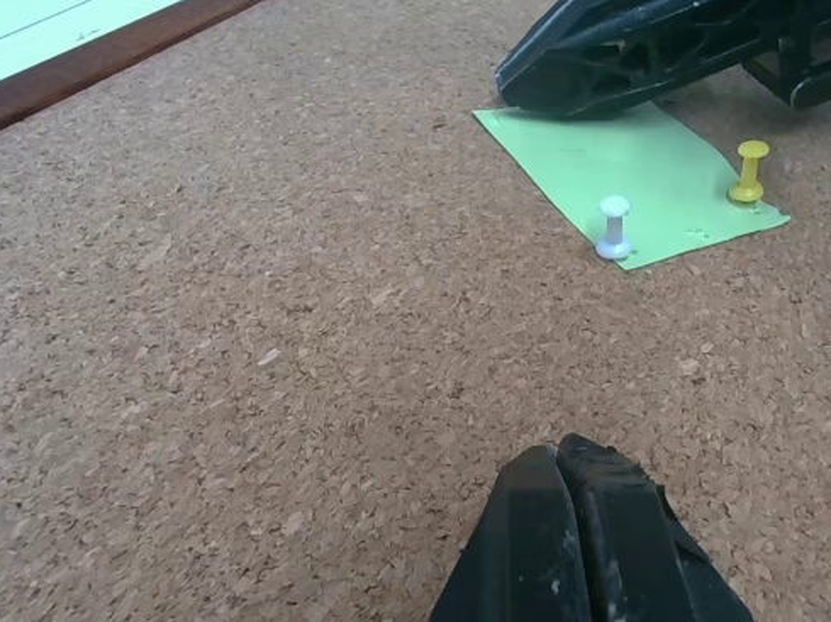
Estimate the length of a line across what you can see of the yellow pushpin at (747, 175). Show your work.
Physical span ≈ 1.4 cm
Endpoints: (744, 201), (753, 141)
Span in the image = sqrt((753 - 744)^2 + (201 - 141)^2) = 61 px
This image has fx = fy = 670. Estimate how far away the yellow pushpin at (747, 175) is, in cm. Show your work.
Distance = focal length * physical span / span in the image = 670 * 1.4 / 61 = 15.4 cm
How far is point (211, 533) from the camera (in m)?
0.099
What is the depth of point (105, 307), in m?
0.128
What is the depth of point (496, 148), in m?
0.175
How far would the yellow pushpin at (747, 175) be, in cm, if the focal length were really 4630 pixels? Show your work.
Distance = focal length * physical span / span in the image = 4630 * 1.4 / 61 = 106.3 cm
